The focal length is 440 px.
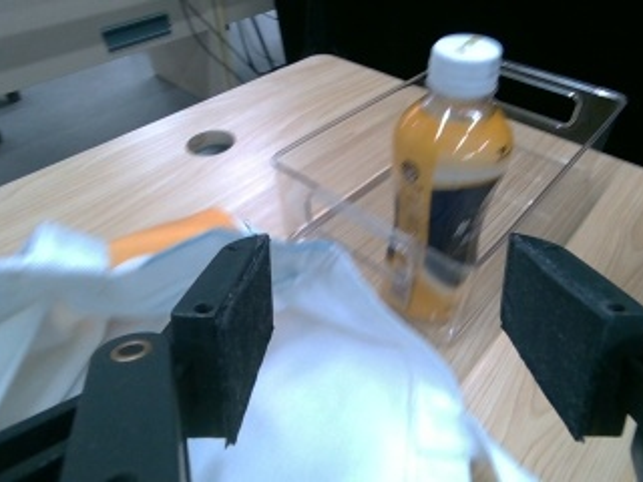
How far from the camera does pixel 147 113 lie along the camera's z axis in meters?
1.780

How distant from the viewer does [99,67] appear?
6.938 feet

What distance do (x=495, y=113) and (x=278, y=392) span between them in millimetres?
175

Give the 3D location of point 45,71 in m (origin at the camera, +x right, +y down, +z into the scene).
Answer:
(-0.772, -0.476, 1.254)

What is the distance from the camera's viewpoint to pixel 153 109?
1797mm

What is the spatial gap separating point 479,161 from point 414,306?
0.105 m

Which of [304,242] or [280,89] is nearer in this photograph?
[304,242]

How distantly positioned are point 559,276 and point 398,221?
168mm

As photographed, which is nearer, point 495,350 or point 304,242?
point 304,242

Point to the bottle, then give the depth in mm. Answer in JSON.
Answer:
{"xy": [447, 167], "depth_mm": 200}

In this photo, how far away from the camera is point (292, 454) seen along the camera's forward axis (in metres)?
0.205

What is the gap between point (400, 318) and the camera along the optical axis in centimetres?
28.7

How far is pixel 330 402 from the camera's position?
23.4 cm

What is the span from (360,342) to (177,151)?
300 mm

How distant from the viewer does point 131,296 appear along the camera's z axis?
17.7 cm

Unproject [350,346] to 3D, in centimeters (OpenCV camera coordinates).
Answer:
(1.7, 6.2, 25.7)

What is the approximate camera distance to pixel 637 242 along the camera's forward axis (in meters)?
0.329

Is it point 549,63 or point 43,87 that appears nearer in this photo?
point 549,63
